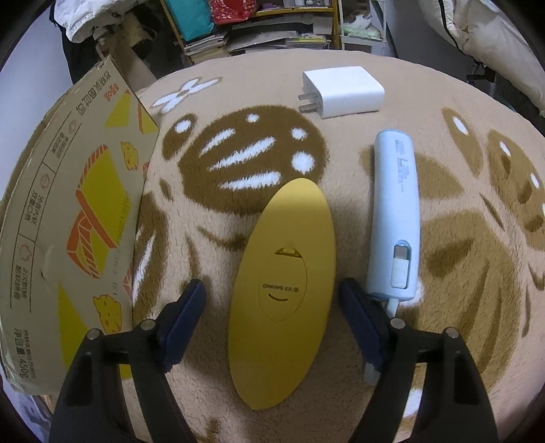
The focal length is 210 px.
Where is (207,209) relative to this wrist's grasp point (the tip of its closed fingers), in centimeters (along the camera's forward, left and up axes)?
(1.4, 4.7, 4.8)

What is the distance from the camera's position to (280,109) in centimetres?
17.3

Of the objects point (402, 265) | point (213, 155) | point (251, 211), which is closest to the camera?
point (402, 265)

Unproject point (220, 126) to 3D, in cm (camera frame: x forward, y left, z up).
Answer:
(17.3, 4.7, 9.0)

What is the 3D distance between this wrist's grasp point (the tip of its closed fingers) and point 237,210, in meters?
0.05

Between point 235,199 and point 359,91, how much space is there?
0.449 ft

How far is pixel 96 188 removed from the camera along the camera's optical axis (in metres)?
0.10

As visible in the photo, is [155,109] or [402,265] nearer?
[402,265]

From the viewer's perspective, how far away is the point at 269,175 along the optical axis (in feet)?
0.48

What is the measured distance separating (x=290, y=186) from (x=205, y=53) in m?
0.97

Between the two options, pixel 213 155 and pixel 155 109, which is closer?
pixel 213 155

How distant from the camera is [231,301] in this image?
11.6cm

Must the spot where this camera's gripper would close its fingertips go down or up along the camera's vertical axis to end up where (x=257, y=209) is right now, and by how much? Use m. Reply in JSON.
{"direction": "up", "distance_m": 0.047}

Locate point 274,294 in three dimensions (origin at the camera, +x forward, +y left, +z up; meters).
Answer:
(0.105, -0.001, -0.035)

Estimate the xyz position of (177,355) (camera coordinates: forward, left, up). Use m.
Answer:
(0.068, 0.039, -0.053)

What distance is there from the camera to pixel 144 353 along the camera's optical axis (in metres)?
0.05

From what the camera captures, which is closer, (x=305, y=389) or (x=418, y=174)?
(x=305, y=389)

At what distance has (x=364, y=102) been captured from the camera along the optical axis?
148mm

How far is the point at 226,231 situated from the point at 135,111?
0.492 ft

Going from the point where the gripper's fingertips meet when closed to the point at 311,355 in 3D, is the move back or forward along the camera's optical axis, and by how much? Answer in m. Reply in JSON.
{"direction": "back", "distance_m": 0.038}

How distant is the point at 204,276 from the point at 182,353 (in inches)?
2.28

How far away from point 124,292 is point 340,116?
0.743 ft

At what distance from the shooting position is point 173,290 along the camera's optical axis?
0.12 meters

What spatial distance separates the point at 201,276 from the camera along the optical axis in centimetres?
12.5

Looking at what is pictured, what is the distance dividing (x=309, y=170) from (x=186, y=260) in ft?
0.34

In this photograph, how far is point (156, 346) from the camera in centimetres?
6.1

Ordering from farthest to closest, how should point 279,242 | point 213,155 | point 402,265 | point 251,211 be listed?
point 213,155
point 251,211
point 279,242
point 402,265
